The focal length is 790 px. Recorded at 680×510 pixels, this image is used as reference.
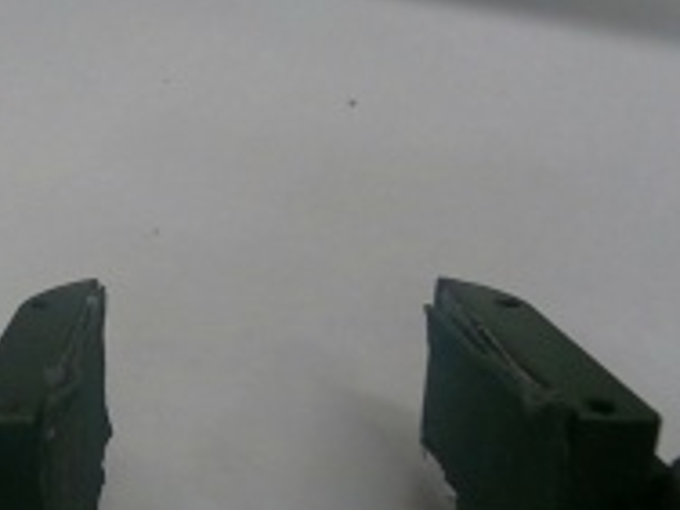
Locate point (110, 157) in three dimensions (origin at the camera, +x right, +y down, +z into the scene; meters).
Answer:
(-0.048, -0.020, 0.159)

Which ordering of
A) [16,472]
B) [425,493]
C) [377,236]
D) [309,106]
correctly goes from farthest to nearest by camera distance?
[309,106], [377,236], [425,493], [16,472]

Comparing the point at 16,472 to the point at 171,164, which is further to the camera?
the point at 171,164

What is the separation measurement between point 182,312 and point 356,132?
0.172ft

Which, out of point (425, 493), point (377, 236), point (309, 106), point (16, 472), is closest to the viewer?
point (16, 472)

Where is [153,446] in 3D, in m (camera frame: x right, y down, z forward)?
(-0.030, 0.031, 0.121)

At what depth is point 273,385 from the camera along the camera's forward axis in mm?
128

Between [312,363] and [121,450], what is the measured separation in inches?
1.35

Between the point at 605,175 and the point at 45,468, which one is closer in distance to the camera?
the point at 45,468

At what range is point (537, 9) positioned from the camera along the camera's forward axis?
0.595ft

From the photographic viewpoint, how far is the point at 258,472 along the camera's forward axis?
0.390 feet

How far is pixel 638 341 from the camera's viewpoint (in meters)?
0.133

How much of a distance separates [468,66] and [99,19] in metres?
0.087

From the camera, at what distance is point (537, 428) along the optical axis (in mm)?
73

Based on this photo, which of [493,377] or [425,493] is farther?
[425,493]

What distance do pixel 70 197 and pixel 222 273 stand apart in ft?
0.124

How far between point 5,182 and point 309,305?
71mm

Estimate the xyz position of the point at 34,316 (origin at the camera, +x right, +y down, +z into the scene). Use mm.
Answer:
(-35, 7, 87)

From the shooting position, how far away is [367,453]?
0.397 feet

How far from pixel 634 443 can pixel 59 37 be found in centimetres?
16.0

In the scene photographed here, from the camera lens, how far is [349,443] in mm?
122

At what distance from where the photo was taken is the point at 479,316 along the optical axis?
8.7 centimetres

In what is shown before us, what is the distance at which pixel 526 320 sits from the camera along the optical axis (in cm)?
8.8
